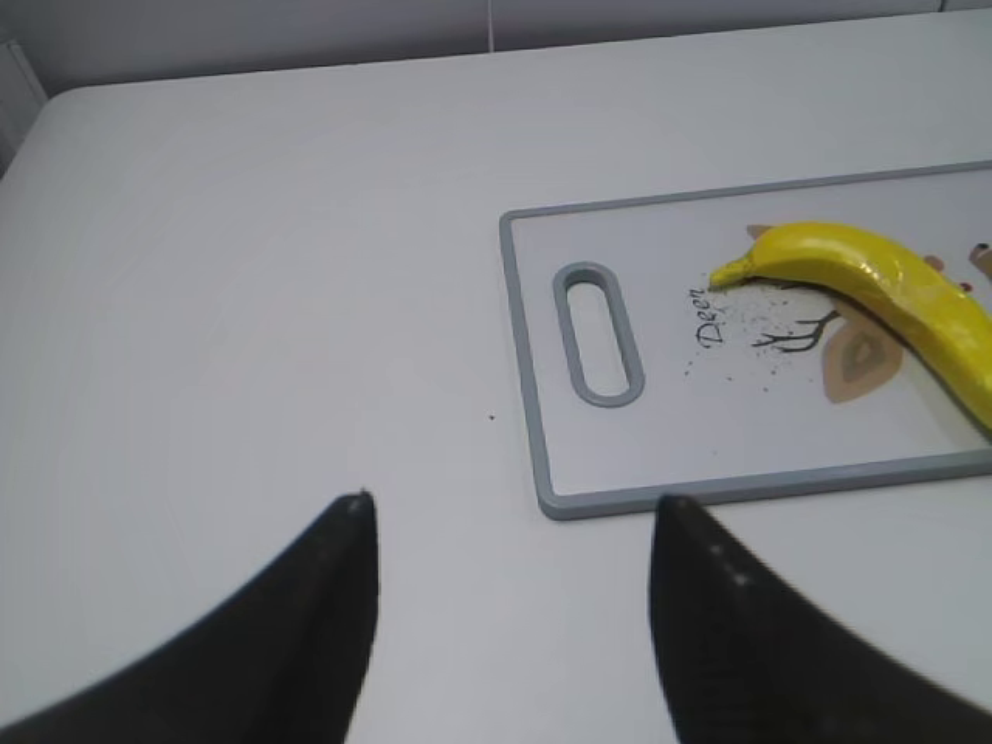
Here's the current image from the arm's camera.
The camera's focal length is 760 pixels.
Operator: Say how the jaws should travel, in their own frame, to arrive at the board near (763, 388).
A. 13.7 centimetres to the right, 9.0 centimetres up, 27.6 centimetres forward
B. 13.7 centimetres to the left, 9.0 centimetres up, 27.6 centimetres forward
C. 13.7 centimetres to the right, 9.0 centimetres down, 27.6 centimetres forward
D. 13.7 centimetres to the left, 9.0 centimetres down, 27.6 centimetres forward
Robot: C
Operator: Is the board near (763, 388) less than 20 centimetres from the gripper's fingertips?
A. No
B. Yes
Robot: A
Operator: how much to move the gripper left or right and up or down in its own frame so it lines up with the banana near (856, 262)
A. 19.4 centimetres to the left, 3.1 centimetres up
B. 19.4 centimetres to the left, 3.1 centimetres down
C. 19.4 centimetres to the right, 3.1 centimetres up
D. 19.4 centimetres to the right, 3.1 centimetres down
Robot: D
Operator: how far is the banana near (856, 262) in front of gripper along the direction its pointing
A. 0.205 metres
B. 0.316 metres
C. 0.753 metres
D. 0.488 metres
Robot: B
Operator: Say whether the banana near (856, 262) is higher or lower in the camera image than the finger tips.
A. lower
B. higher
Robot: B
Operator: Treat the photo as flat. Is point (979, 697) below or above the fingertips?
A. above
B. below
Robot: B
